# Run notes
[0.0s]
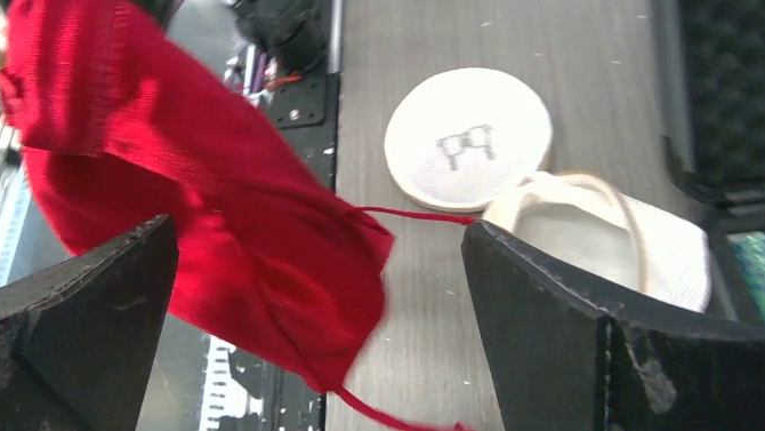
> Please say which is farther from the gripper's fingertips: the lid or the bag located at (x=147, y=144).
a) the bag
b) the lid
b)
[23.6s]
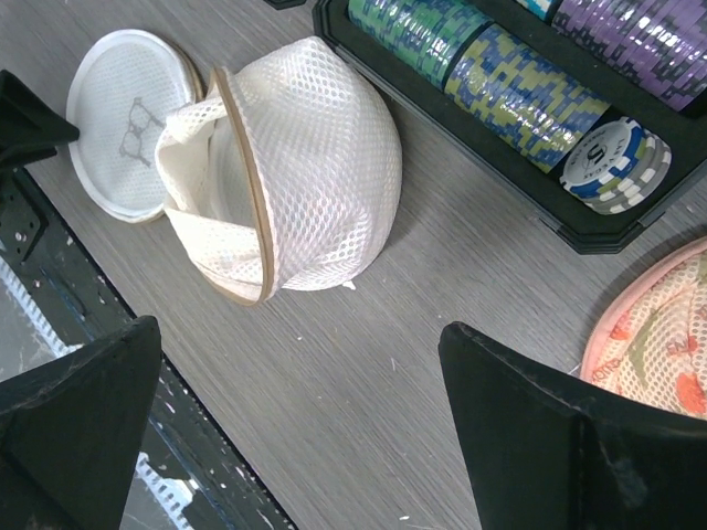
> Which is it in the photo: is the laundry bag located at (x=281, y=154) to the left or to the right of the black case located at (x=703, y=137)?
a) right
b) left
b)
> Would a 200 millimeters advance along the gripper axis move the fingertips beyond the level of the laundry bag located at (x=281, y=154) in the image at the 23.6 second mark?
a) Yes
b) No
a)
